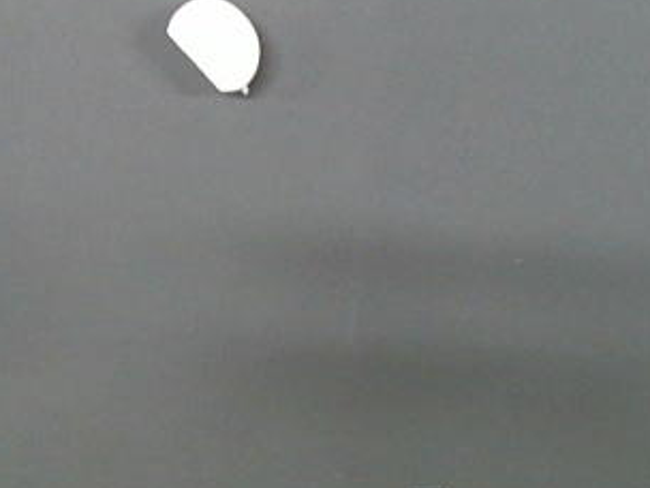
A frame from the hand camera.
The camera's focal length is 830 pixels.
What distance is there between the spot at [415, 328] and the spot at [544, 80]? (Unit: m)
The vector from the spot at [415, 328] to the spot at [544, 80] has a length of 0.191 m.

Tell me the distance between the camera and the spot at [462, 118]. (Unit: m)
From where the picture was taken, the spot at [462, 118] is about 0.567 m away.

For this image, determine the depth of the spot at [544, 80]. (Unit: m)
The distance from the camera to the spot at [544, 80] comes out to 0.564 m.

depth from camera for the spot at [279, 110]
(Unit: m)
The scene depth at the spot at [279, 110] is 0.555 m.

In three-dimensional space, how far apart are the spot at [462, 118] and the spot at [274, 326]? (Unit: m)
Going straight from the spot at [462, 118] to the spot at [274, 326] covers 0.194 m.

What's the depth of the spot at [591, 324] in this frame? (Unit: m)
The spot at [591, 324] sits 0.617 m from the camera.

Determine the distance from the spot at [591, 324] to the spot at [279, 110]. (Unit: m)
The segment joining the spot at [591, 324] and the spot at [279, 110] has a length of 0.270 m.

